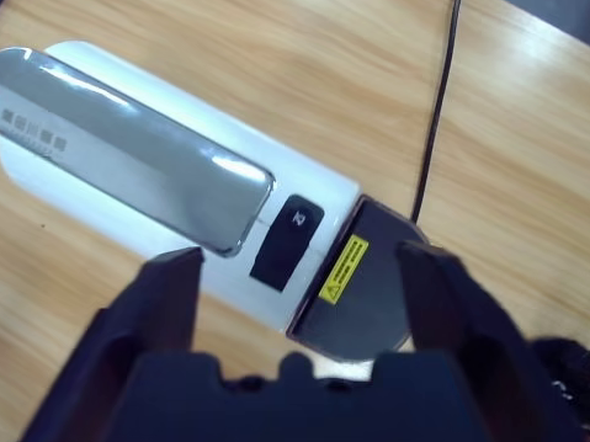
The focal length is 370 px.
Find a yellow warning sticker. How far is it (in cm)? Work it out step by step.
Position in the image: (349, 261)
Edge pixels: (326, 300), (361, 237)
Span in the image = √((361 − 326)² + (300 − 237)²) = 72 px
Physical span ≈ 4.6 cm
Distance = focal length × physical span / span in the image = 370 × 4.6 / 72 = 23.6 cm
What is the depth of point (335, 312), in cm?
23.4
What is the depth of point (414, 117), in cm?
40.4
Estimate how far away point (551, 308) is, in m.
0.40
